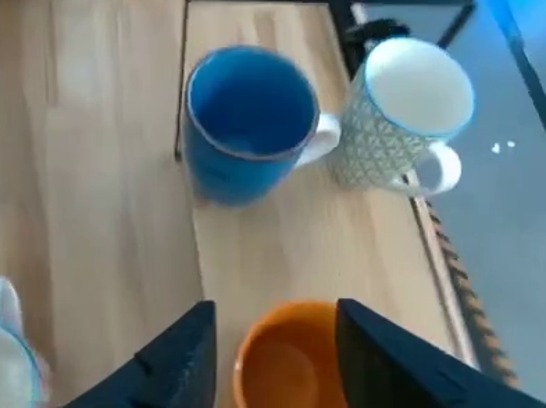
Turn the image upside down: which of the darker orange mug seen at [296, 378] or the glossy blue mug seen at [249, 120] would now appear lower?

the glossy blue mug

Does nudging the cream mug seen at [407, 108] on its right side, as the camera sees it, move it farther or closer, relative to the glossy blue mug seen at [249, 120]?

closer

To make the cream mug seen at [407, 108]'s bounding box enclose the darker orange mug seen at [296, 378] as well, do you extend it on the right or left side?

left

